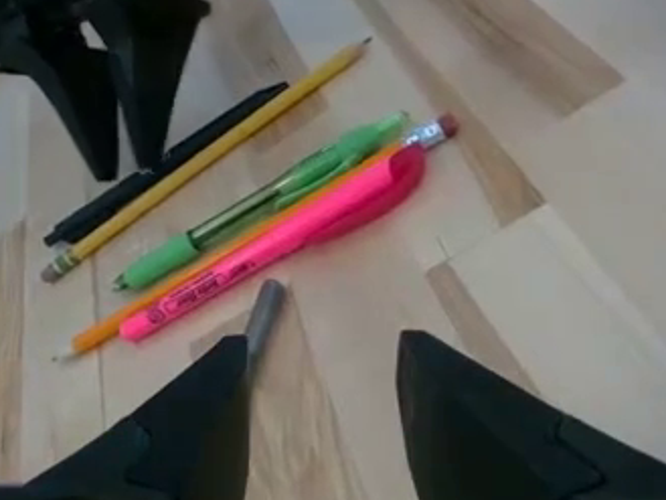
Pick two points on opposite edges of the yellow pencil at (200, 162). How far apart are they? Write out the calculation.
Actual size ≈ 18.7 cm
Opposite edges: (42, 277), (366, 44)
Size in the image = √((366 − 42)² + (277 − 44)²) = 399 px
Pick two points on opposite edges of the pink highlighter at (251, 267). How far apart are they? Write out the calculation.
Actual size ≈ 13.2 cm
Opposite edges: (137, 341), (424, 158)
Size in the image = √((424 − 137)² + (341 − 158)²) = 340 px
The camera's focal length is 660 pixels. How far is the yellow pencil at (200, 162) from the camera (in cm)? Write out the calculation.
Distance = focal length × actual size ÷ size in the image = 660 × 18.7 ÷ 399 = 30.9 cm
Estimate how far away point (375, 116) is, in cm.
26.4
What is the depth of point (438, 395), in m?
0.086
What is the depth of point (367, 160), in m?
0.244
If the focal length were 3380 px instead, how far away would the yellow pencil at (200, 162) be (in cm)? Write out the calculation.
Distance = focal length × actual size ÷ size in the image = 3380 × 18.7 ÷ 399 = 158.4 cm
